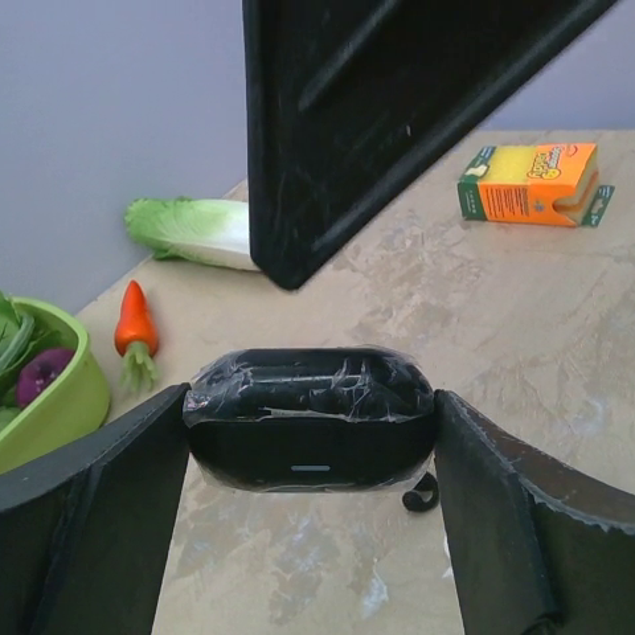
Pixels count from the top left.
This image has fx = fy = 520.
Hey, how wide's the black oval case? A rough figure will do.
4 cm.

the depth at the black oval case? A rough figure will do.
12 cm.

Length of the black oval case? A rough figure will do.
6 cm.

